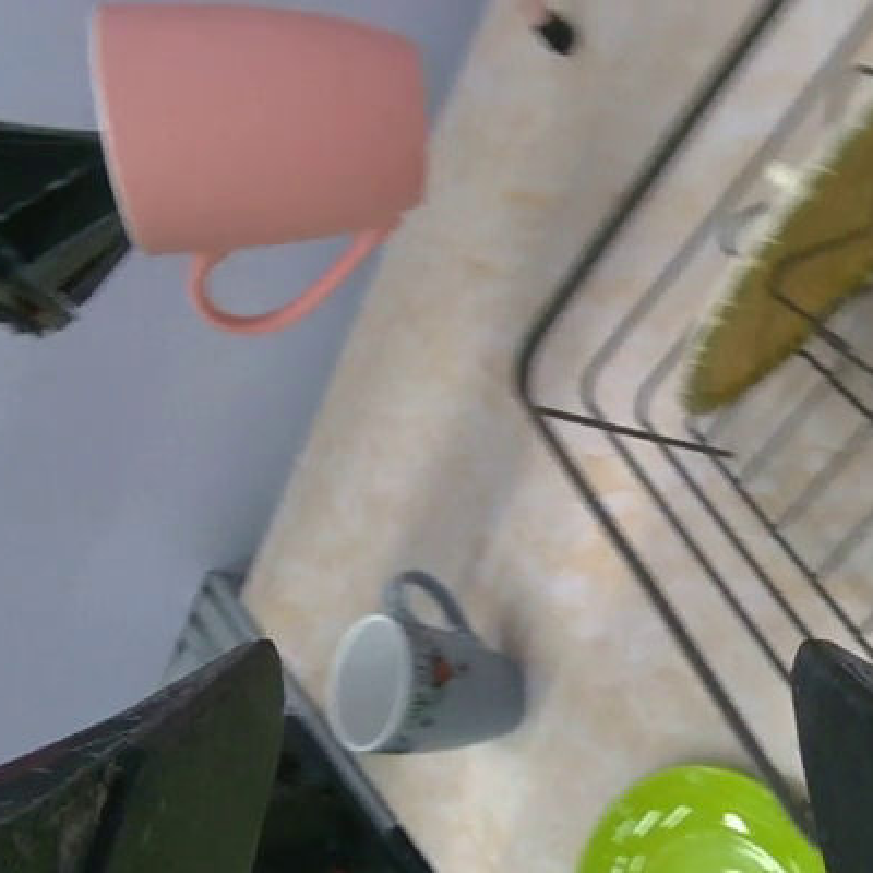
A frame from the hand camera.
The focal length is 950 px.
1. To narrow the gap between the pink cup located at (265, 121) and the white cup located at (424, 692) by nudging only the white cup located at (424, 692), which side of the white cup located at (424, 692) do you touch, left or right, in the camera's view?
right
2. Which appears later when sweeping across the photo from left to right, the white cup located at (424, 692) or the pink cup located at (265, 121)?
the white cup
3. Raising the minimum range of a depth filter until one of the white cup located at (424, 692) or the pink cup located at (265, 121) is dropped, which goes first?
the pink cup
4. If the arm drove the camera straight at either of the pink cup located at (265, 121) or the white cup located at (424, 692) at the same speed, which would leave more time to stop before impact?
the white cup
